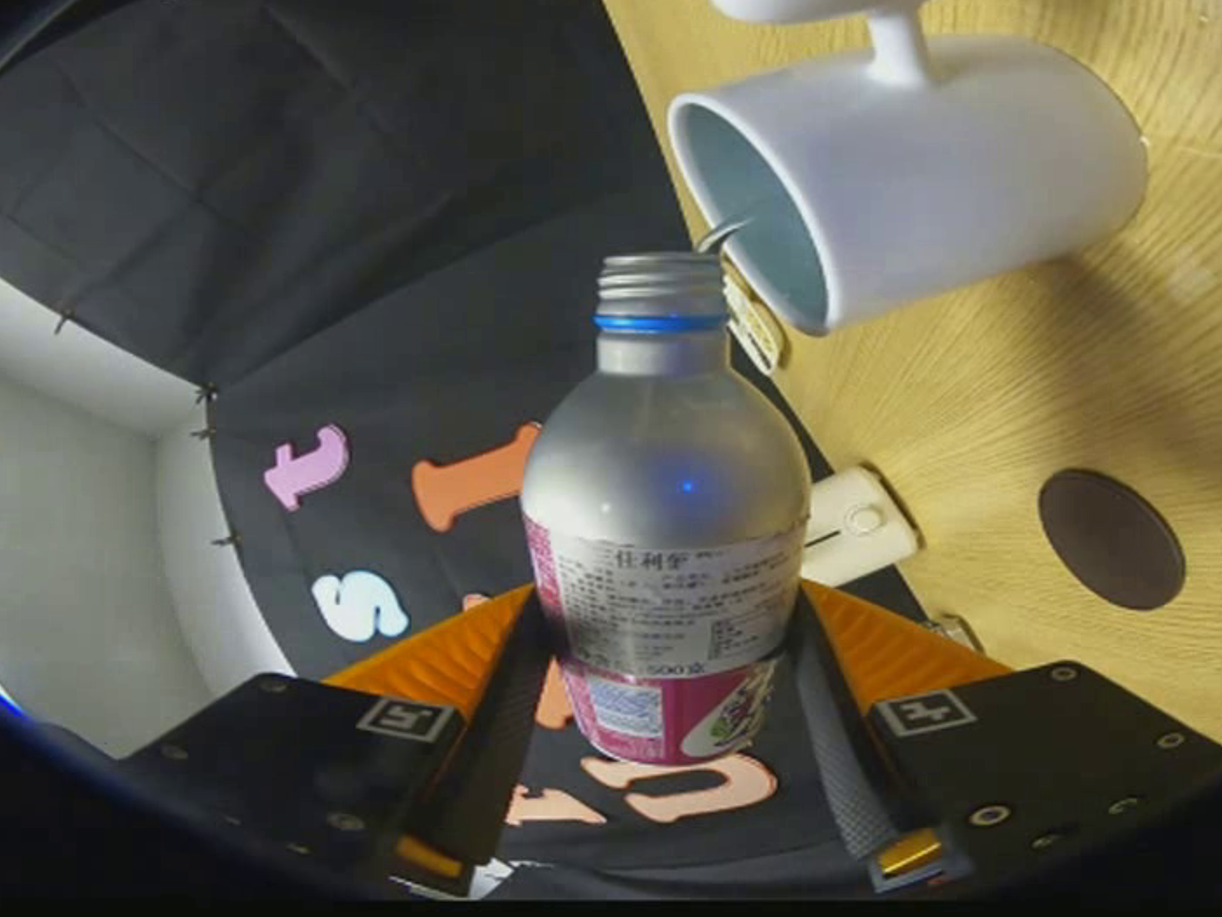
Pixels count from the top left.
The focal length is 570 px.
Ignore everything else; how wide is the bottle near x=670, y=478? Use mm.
54 millimeters

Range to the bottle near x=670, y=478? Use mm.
95 millimeters

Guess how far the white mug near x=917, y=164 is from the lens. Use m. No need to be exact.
0.09 meters

